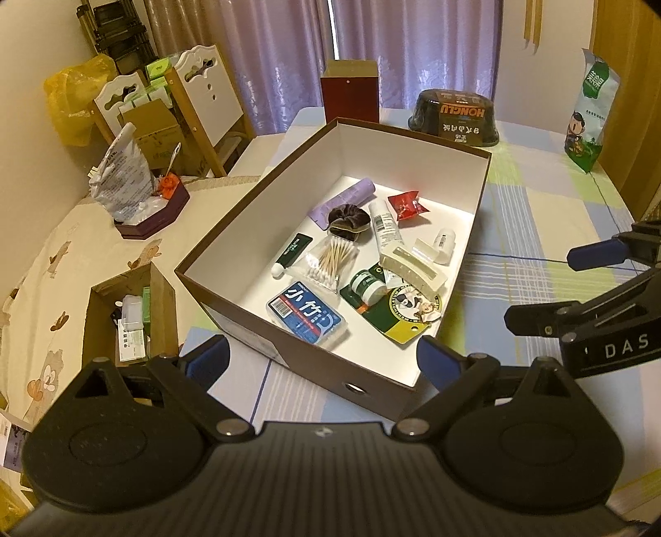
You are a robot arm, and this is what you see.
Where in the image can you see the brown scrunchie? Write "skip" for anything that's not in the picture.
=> (349, 220)
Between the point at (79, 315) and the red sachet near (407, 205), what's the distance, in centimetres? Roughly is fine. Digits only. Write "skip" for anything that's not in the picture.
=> 100
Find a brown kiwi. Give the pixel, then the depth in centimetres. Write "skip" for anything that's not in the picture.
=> skip
